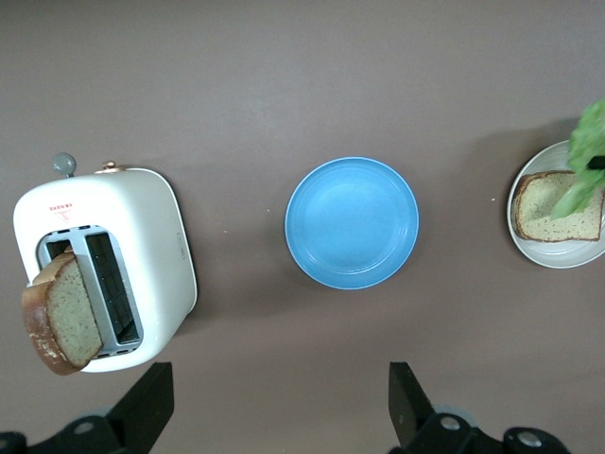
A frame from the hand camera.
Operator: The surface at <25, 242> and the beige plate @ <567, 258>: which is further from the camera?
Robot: The beige plate @ <567, 258>.
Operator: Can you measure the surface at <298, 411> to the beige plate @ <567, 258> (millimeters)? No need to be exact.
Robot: About 509 mm.
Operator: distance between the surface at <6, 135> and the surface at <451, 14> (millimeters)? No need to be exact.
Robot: About 648 mm.
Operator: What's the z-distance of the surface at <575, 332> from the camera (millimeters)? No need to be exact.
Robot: About 623 mm.
